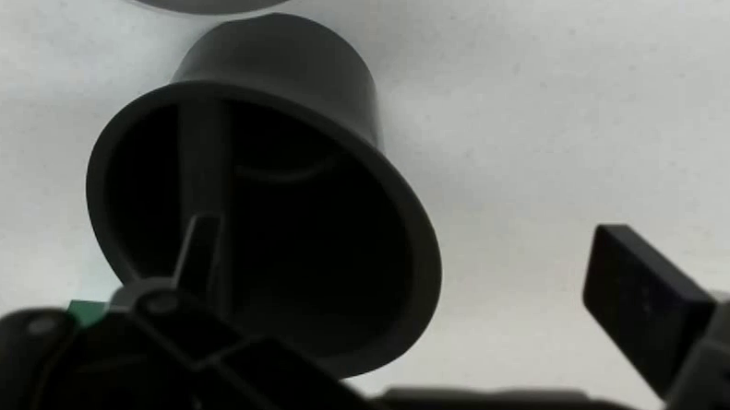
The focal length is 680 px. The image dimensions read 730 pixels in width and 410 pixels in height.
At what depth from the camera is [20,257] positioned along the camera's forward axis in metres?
0.515

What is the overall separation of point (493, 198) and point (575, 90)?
0.093m

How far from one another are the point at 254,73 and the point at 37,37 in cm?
20.4

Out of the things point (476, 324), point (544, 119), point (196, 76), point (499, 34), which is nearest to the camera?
point (196, 76)

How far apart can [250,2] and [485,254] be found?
0.327m

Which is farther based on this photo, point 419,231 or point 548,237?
point 548,237

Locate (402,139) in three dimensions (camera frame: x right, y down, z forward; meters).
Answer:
(0.025, -0.044, 0.458)

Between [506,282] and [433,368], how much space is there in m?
0.112

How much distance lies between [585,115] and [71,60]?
333 mm

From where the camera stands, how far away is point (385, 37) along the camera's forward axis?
0.414m

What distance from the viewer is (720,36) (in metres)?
0.421

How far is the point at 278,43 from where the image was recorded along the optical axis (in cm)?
34.3

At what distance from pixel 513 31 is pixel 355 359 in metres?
0.215

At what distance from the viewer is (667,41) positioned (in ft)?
1.384

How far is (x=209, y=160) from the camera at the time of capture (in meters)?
0.304

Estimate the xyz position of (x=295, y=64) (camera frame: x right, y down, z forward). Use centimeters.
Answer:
(-3.3, -6.7, 31.5)

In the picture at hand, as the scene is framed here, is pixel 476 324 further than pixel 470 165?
Yes

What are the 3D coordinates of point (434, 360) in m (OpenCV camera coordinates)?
(0.057, 0.131, 0.591)

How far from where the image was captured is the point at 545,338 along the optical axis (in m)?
0.575

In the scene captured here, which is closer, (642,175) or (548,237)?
(642,175)

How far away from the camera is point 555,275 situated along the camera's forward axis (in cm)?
53.4

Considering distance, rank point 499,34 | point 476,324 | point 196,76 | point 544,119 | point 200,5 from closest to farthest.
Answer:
point 200,5, point 196,76, point 499,34, point 544,119, point 476,324

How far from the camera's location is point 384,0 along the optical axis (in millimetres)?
400
